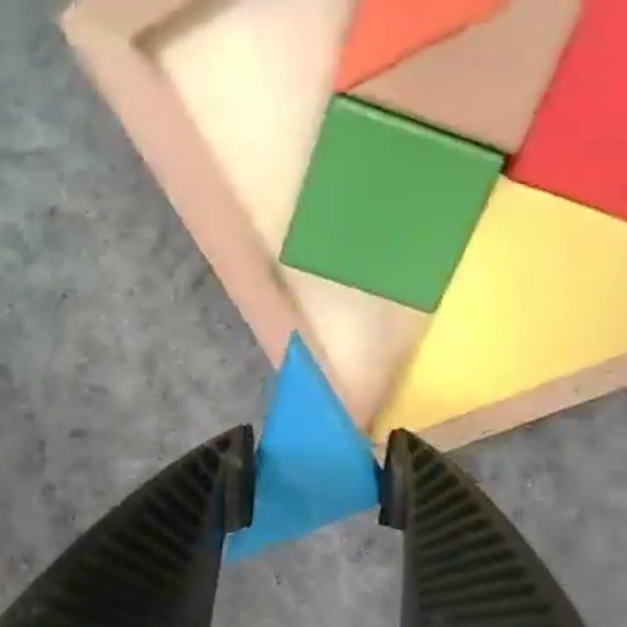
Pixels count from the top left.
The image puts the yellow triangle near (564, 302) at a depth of 13.9 centimetres.
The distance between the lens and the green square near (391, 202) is 12.8 centimetres.
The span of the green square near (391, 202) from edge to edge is 3.5 centimetres.
